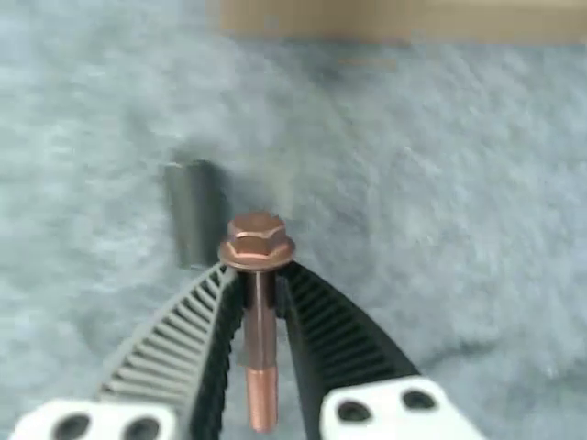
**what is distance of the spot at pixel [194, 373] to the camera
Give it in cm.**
roughly 8.6cm

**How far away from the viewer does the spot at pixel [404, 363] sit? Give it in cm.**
roughly 8.8cm

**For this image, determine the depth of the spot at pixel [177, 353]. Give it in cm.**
roughly 9.1cm

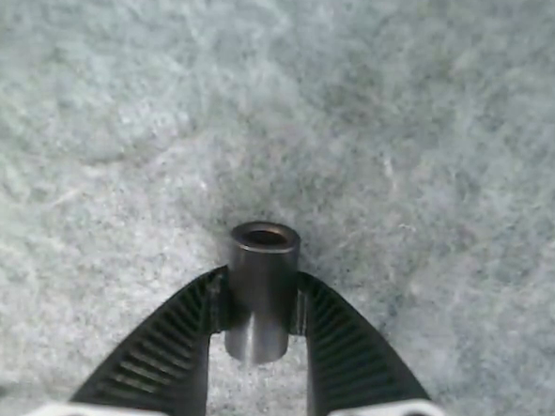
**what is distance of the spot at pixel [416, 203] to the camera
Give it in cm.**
roughly 11.2cm

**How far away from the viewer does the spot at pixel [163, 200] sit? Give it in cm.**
roughly 11.7cm

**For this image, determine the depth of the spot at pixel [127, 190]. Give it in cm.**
roughly 11.6cm

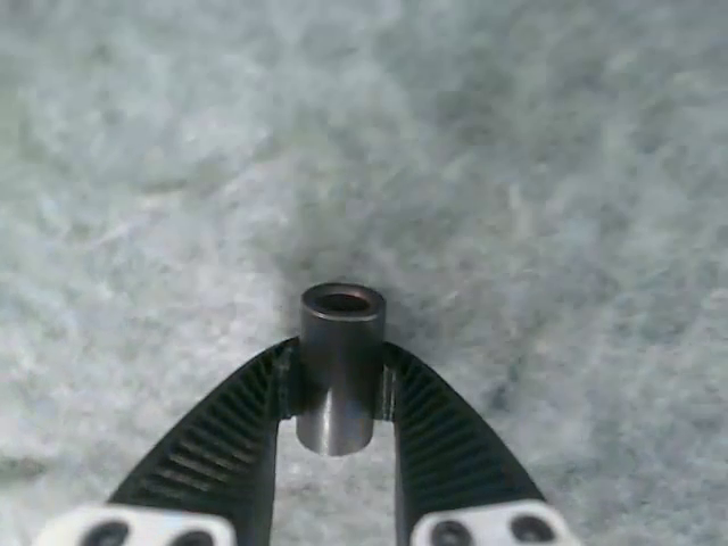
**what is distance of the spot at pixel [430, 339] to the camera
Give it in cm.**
roughly 12.2cm

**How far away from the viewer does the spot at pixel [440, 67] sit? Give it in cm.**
roughly 9.7cm

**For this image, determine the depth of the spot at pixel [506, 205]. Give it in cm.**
roughly 10.8cm

